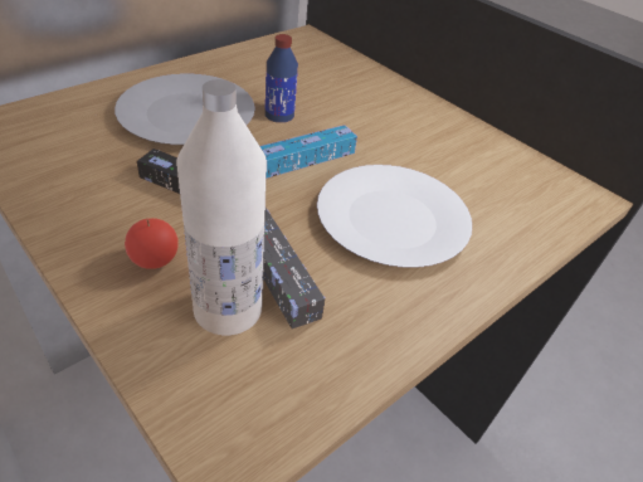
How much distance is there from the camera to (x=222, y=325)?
0.637 metres

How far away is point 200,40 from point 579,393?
1.561 m

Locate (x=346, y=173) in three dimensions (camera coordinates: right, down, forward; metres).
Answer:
(0.042, -0.114, 0.892)

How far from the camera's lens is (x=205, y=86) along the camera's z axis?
469 millimetres

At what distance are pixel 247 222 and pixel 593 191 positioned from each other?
0.700m

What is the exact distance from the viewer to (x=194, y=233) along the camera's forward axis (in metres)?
0.543

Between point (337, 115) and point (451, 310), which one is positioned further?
point (337, 115)

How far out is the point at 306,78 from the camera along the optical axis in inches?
45.73

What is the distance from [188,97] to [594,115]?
748 millimetres

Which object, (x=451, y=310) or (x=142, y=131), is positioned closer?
(x=451, y=310)

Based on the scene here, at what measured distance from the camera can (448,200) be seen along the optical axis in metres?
0.871

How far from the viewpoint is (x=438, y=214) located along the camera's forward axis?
856 millimetres

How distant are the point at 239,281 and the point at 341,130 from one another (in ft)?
1.495

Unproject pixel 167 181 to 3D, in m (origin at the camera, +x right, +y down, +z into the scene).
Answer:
(-0.245, -0.094, 0.831)

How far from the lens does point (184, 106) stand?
1.023 meters

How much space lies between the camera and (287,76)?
958 mm

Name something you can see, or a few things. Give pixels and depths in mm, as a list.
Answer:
- box (308,150): 901 mm
- plate (170,107): 1015 mm
- bottle (281,81): 962 mm
